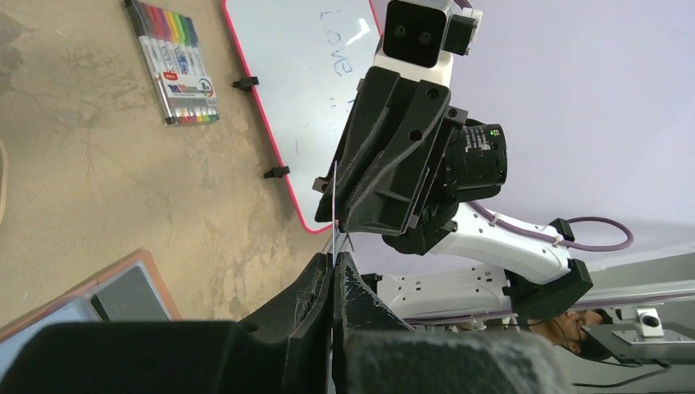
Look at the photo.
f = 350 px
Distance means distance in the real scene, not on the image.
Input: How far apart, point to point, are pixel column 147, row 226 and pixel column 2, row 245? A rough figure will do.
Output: about 0.12 meters
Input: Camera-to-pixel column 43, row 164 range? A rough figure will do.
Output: about 0.28 meters
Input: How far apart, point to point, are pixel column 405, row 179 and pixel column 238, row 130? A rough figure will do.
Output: about 0.40 meters
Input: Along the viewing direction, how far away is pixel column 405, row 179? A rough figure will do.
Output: about 0.23 meters
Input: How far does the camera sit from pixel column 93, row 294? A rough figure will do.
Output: about 0.30 meters
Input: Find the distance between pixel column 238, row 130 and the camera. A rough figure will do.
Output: about 0.55 meters
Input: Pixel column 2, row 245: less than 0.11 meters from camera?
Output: no
